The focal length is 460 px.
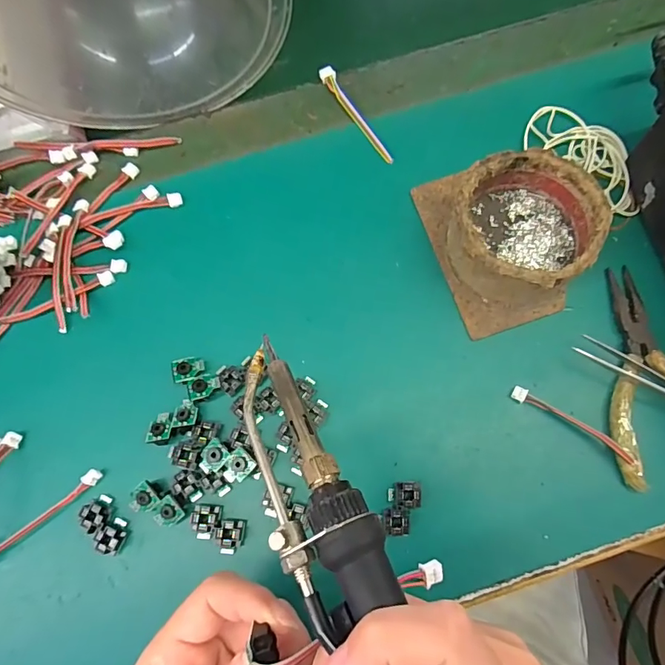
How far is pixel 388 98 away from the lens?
0.331 m

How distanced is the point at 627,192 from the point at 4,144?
41.4cm

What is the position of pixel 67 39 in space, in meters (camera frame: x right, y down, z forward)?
(-0.151, -0.168, 0.296)

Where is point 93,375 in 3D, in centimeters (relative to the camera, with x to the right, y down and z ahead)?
(-14.5, 2.8, 29.5)

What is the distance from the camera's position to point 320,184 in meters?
0.315

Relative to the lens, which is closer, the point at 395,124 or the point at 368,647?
the point at 368,647

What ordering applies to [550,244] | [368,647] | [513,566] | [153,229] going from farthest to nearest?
[153,229] → [550,244] → [513,566] → [368,647]

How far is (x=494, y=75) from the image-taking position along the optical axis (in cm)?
32.6

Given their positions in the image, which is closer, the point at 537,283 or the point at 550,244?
the point at 537,283

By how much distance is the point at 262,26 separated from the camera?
285mm

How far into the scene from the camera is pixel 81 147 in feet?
1.092

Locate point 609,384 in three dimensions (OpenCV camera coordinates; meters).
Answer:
(0.167, 0.031, 0.259)

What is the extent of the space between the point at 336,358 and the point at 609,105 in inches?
10.32

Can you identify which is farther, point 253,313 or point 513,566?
point 253,313

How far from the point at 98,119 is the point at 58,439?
20.6cm

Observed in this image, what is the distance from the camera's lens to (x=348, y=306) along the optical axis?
0.957ft

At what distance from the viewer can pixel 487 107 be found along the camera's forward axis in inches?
12.60

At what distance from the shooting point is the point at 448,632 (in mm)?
113

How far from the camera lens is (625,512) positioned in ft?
0.778

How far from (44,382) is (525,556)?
30.1 cm

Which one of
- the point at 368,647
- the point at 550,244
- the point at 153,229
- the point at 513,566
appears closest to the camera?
the point at 368,647

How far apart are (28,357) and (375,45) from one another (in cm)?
32.2

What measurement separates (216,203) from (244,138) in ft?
0.175
